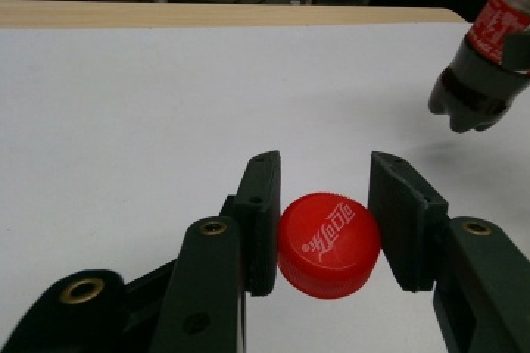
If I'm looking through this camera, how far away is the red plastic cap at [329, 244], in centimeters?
8.9 centimeters or so.
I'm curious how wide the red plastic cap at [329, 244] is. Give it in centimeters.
Something like 2.9 centimeters.
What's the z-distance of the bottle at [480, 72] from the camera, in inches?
I'd say 9.6 inches.
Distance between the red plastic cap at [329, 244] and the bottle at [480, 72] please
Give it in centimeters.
About 22.5 centimeters.
